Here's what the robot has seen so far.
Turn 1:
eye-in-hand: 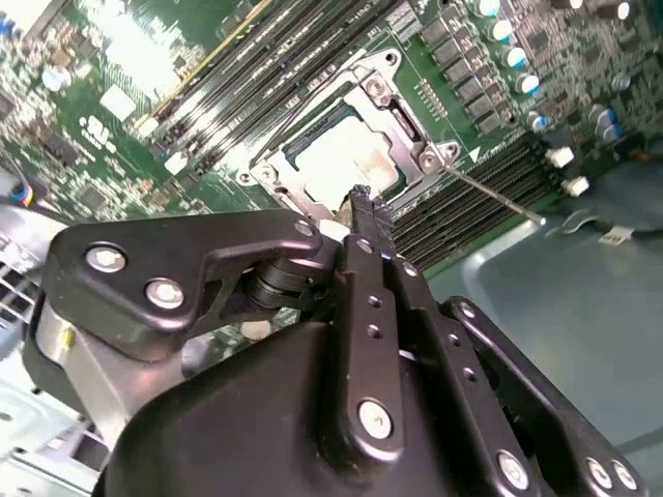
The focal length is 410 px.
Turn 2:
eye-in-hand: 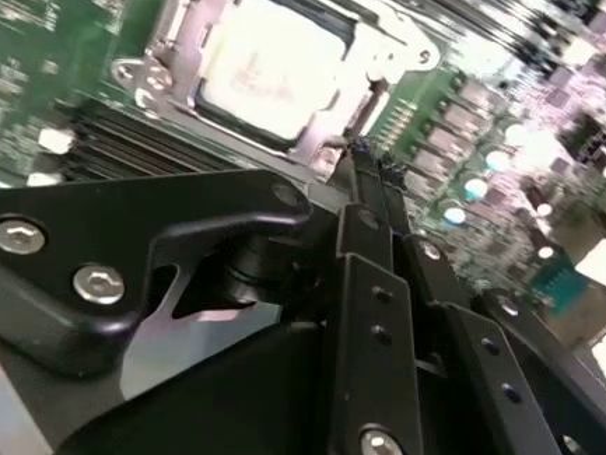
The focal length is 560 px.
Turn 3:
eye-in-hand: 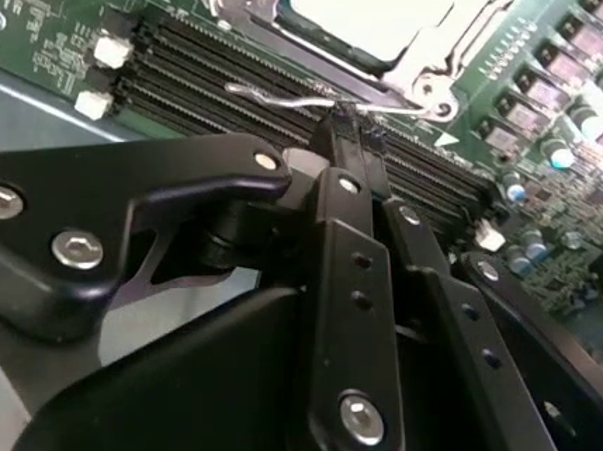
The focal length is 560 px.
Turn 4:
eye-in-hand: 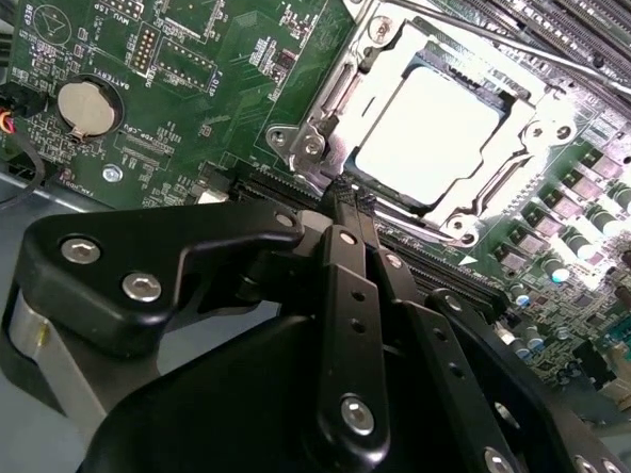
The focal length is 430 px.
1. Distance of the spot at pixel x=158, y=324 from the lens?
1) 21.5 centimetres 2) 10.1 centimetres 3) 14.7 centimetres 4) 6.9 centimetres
4
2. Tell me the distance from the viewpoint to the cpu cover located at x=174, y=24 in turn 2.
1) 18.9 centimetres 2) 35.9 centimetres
1
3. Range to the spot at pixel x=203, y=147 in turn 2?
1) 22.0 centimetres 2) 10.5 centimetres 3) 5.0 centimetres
1
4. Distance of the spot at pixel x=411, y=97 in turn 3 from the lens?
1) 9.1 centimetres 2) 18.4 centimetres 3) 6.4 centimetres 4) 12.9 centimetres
2
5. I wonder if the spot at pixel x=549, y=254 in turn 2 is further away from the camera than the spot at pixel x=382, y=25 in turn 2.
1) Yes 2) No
1
